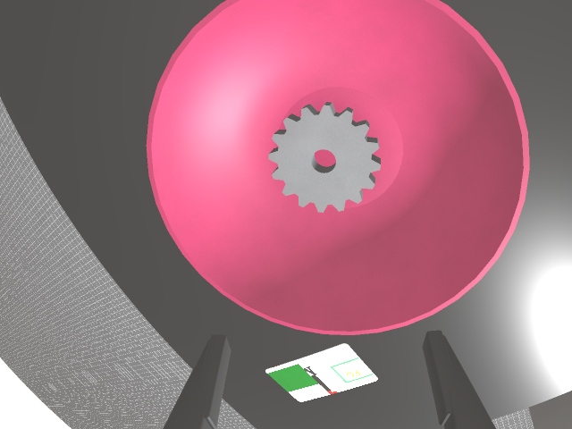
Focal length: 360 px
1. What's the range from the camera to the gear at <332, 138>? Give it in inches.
7.2 in
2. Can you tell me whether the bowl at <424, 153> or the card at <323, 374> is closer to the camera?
The bowl
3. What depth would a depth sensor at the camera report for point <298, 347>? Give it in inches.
11.0 in
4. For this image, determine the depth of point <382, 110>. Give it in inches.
7.1 in
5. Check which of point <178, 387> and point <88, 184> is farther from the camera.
Point <178, 387>
